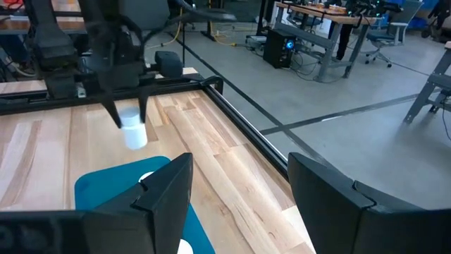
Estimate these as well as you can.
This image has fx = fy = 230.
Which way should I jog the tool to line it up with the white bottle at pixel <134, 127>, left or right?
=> left
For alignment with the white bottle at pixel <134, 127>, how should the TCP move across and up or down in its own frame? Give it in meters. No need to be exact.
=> 0.16 metres left / 0.08 metres down
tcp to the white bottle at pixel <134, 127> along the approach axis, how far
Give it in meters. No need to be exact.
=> 0.26 metres
